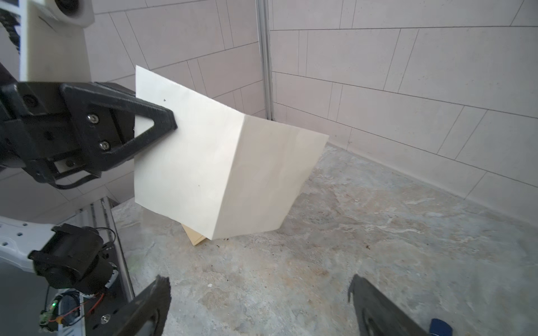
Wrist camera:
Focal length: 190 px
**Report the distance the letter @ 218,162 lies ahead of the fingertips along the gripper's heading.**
approx. 3.6 inches

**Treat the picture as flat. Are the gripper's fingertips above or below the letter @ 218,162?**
below

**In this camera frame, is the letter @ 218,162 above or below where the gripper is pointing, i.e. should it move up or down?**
up

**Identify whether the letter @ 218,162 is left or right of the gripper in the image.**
left

